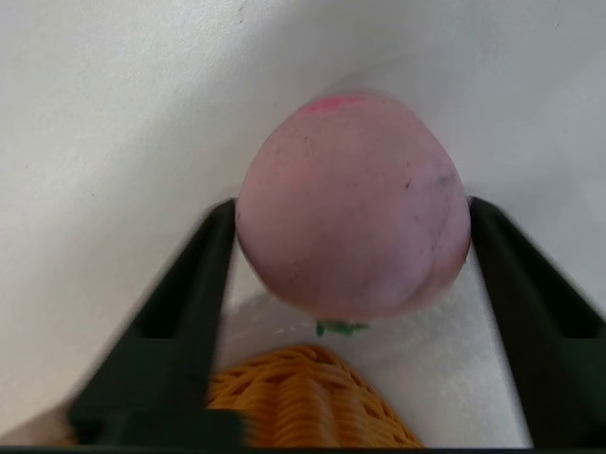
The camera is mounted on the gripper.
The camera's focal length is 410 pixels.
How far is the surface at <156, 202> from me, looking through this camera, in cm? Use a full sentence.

Looking through the camera, the surface at <156, 202> is about 17.6 cm away.

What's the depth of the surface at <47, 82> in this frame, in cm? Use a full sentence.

The photo places the surface at <47, 82> at a depth of 16.0 cm.

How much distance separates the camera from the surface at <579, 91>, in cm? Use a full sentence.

The depth of the surface at <579, 91> is 15.4 cm.

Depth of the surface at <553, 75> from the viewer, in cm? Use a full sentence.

The distance between the lens and the surface at <553, 75> is 15.2 cm.

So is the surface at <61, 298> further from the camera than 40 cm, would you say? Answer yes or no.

No

